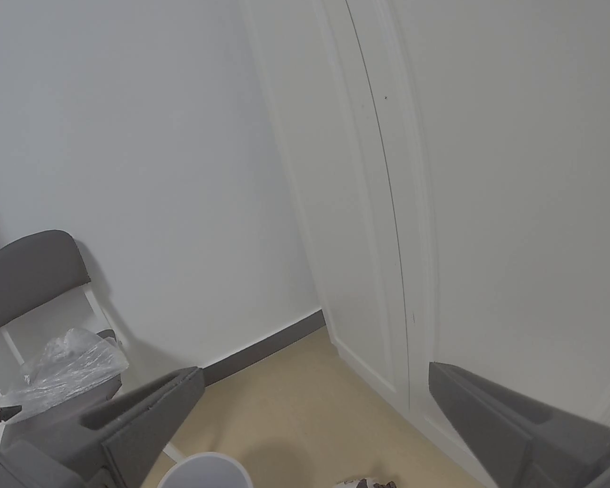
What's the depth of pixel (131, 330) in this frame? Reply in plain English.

That's 73.7 cm.

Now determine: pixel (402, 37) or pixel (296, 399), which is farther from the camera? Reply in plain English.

I'd go with pixel (296, 399).

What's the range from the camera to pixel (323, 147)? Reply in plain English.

Depth: 45.0 cm.

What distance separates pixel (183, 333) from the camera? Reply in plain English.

Maybe 82.9 cm.

